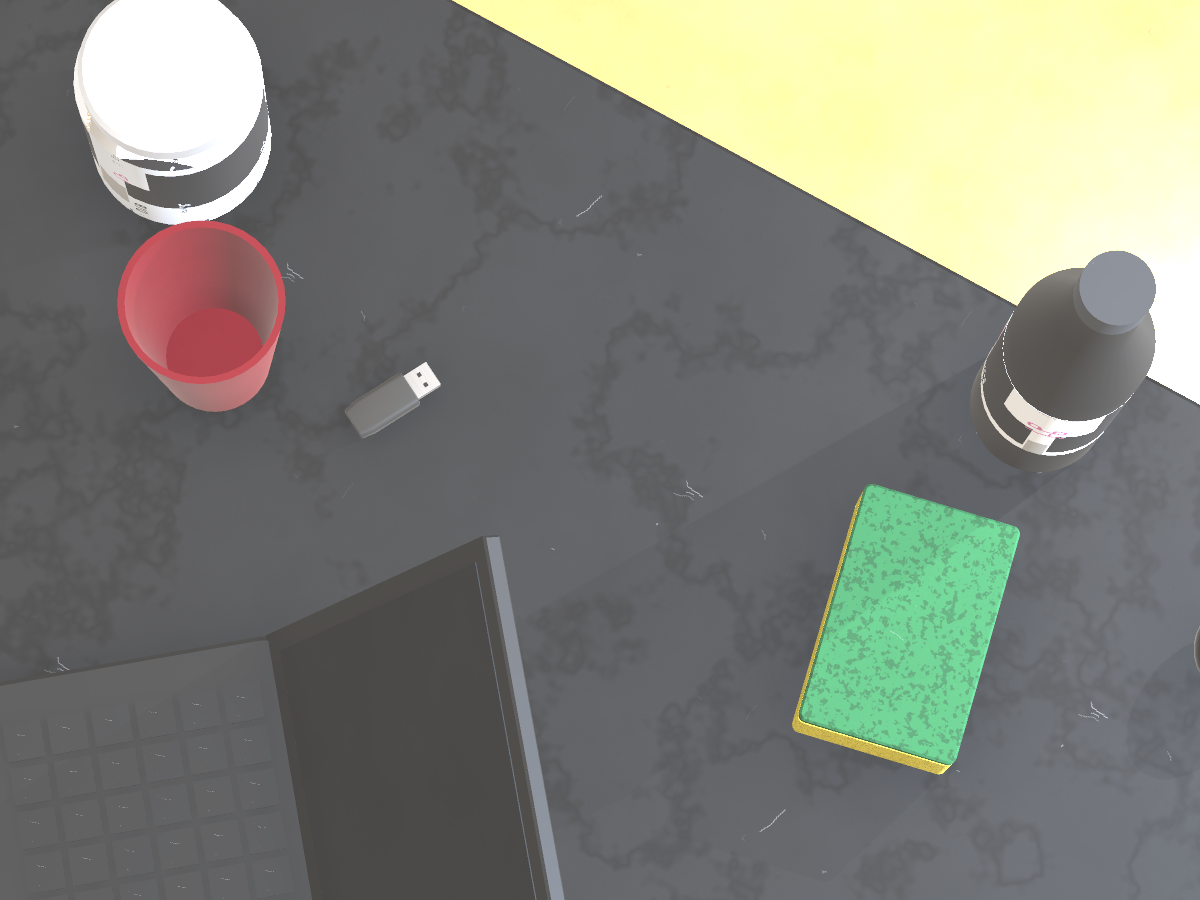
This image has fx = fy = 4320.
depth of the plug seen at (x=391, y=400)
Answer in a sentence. In camera coordinates, the plug seen at (x=391, y=400) has a depth of 6.2 ft.
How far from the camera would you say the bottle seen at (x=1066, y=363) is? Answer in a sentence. The bottle seen at (x=1066, y=363) lies at roughly 5.7 ft from the camera.
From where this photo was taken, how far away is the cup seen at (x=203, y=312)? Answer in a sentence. From the viewpoint of this photo, the cup seen at (x=203, y=312) is 6.2 ft away.
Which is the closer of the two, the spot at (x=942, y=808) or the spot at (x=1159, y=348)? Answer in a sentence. Looking at the spot at (x=942, y=808) and the spot at (x=1159, y=348), the camera sits closer to the spot at (x=942, y=808).
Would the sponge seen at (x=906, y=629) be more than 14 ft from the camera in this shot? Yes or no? no
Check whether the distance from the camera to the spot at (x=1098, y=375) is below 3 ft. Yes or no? no
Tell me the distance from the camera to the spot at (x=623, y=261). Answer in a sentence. The spot at (x=623, y=261) lies at roughly 6.3 ft from the camera.
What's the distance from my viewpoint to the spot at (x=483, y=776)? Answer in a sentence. From the viewpoint of this photo, the spot at (x=483, y=776) is 5.6 ft away.
